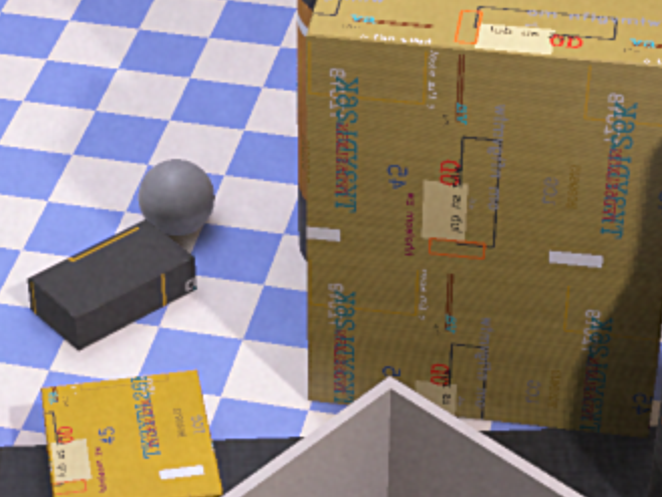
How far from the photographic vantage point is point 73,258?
1081mm

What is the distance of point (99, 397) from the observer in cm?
99.1

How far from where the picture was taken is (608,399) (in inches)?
39.38

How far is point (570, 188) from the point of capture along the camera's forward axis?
3.050ft

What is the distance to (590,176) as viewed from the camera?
0.924 m

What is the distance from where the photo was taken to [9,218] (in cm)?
114.3

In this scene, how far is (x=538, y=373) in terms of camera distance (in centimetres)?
99.7
